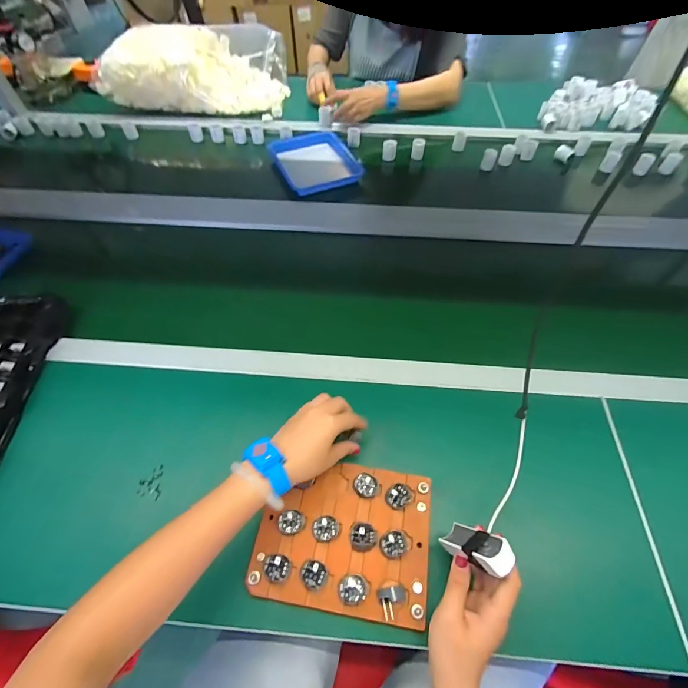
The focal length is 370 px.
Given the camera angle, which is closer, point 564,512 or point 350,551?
point 350,551

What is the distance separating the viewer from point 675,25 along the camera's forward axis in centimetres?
117.4

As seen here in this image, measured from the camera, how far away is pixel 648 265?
1.20 meters

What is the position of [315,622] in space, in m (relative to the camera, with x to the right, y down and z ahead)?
(-0.029, 0.284, 0.376)

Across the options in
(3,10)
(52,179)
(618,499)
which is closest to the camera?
(618,499)

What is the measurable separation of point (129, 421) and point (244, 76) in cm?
96.4

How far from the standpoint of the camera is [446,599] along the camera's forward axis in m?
0.35

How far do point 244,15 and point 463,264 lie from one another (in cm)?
228.8

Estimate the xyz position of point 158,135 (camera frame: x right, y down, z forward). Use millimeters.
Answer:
(-511, -574, 1016)

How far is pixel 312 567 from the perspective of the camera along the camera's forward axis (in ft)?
1.27

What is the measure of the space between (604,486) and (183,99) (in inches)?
47.16

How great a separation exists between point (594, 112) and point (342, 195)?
67.9 centimetres

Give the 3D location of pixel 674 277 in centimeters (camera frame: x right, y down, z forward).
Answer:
(103.0, -20.6, 114.7)

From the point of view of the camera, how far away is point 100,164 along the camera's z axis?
1170 mm

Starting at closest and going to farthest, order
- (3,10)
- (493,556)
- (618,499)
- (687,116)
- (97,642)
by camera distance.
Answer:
(97,642), (493,556), (618,499), (3,10), (687,116)

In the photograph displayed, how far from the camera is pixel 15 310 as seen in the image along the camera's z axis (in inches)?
22.20

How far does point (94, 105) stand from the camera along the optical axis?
108.4 centimetres

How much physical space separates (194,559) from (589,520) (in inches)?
18.71

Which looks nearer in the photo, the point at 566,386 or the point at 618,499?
the point at 618,499

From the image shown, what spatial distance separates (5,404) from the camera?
0.48 metres

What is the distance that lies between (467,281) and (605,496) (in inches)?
18.70

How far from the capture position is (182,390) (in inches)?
27.50

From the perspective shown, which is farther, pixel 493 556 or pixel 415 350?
pixel 415 350
